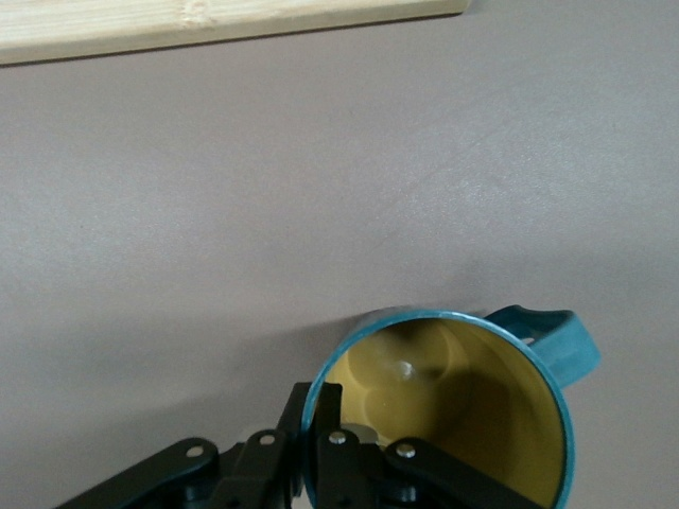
Would the spot at [342, 346] be farther from the viewpoint than the spot at [638, 269]? (yes/no) -> No
What's the depth to the spot at [88, 468]? -> 8.2 in
Compute the depth of the cup at [456, 408] in camera coordinates. -> 7.9 in
